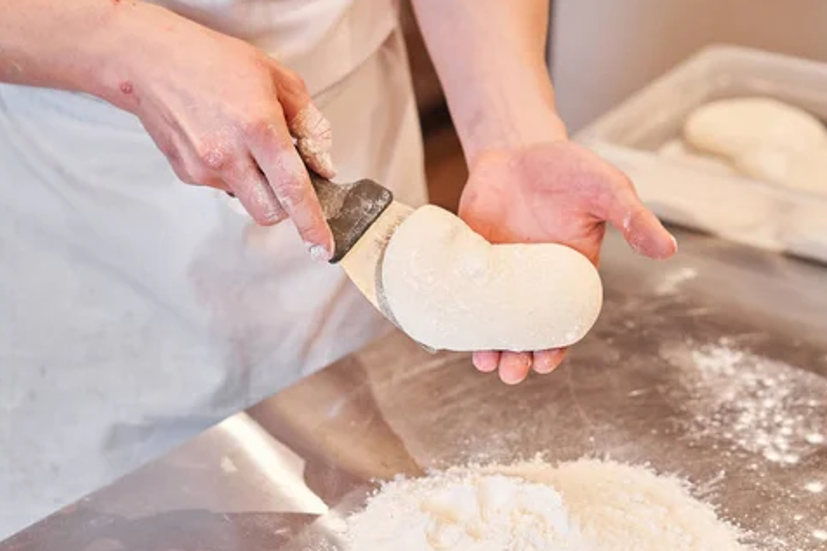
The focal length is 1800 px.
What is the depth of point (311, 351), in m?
1.42
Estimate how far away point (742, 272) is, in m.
1.48
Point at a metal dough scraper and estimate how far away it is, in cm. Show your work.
Position in the image: (362, 232)
Edge pixels: (348, 183), (391, 322)
Apparent size = sqrt((391 - 348)^2 + (322 - 183)^2) = 145 px
Real size ≈ 9.5 cm
Depth = focal length * real size / apparent size = 1800 * 9.5 / 145 = 117.9 cm
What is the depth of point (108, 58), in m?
1.15
